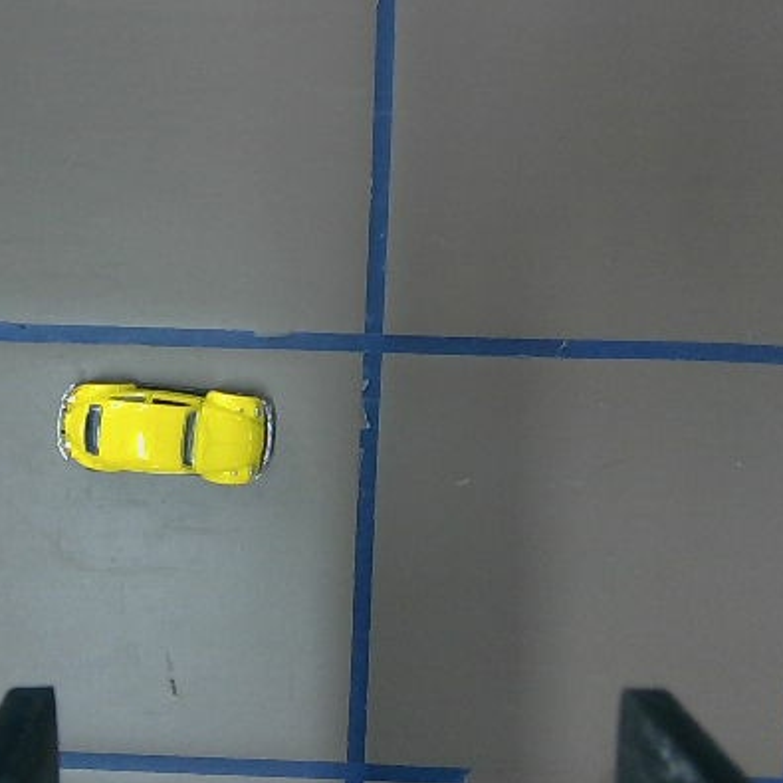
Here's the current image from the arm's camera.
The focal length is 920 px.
the yellow beetle car at <115, 427> left or right of hand:
left
